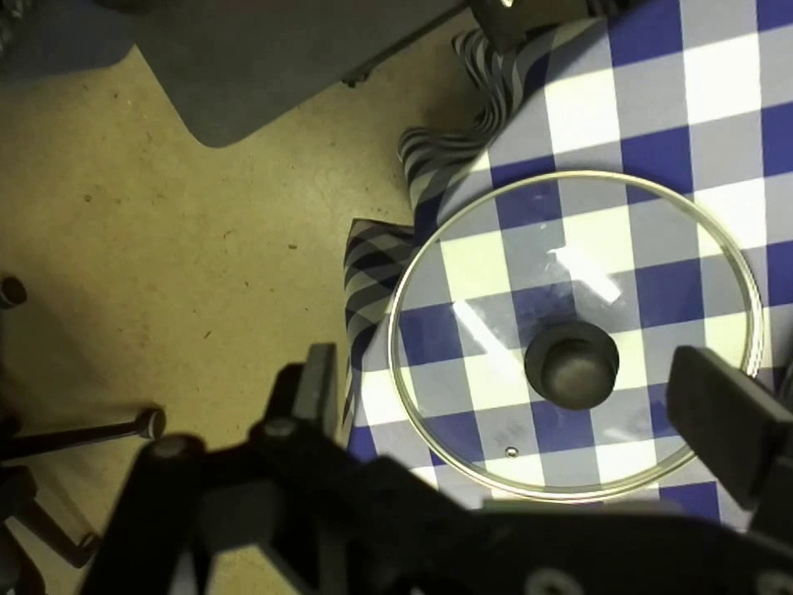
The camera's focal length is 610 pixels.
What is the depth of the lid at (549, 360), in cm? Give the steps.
Real span ~ 25.1 cm
Edges: (467, 474), (673, 192)
Span in pixels = sqrt((673 - 467)**2 + (474 - 192)**2) = 349 px
Distance from the camera = focal length * real span / span in pixels = 610 * 25.1 / 349 = 43.9 cm
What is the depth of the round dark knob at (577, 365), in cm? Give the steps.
Real span ~ 5.7 cm
Edges: (525, 365), (618, 365)
Span in pixels = 618 - 525 = 93 px
Distance from the camera = focal length * real span / span in pixels = 610 * 5.7 / 93 = 37.4 cm
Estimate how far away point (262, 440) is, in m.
0.112
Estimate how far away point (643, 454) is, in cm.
45.1
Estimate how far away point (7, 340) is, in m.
1.528
